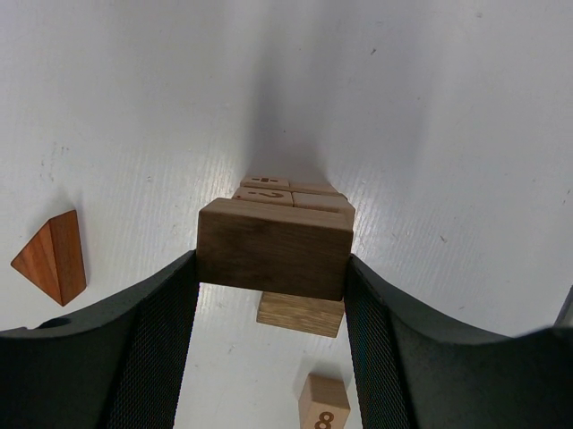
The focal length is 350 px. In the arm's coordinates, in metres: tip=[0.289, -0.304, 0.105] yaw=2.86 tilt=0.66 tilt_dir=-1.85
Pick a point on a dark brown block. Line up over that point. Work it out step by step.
Dark brown block: pixel (273, 248)
Spot straight below the gripper: (271, 258)
Offset right in the image ≈ 0.002 m
Offset up in the image ≈ 0.009 m
Image right, in the arm's axes = (cos(yaw), sin(yaw)) = (cos(2.86), sin(2.86)) = (-0.961, 0.278)
Image up, in the arm's axes = (-sin(yaw), cos(yaw)) = (-0.278, -0.961)
Move = offset right × image right + offset up × image up = 0.002 × (-0.961, 0.278) + 0.009 × (-0.278, -0.961) = (-0.004, -0.008) m
Target = tip + move = (0.289, -0.304) + (-0.004, -0.008) = (0.285, -0.312) m
Length of the move = √((-0.004)² + (-0.008)²) = 0.009 m
Already lined up (within 0.02 m)? 0.009 < 0.02, so yes
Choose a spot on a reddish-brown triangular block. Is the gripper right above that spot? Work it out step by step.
Reddish-brown triangular block: pixel (52, 257)
Spot straight below the gripper: (271, 258)
Offset right in the image ≈ -0.141 m
Offset up in the image ≈ -0.024 m
Image right, in the arm's axes = (cos(yaw), sin(yaw)) = (cos(2.86), sin(2.86)) = (-0.961, 0.278)
Image up, in the arm's axes = (-sin(yaw), cos(yaw)) = (-0.278, -0.961)
Move = offset right × image right + offset up × image up = -0.141 × (-0.961, 0.278) + (-0.024) × (-0.278, -0.961) = (0.142, -0.016) m
Target = tip + move = (0.289, -0.304) + (0.142, -0.016) = (0.431, -0.320) m
Length of the move = √(0.142² + (-0.016)²) = 0.143 m
Lined up (within 0.02 m)? 0.143 ≥ 0.02, so no
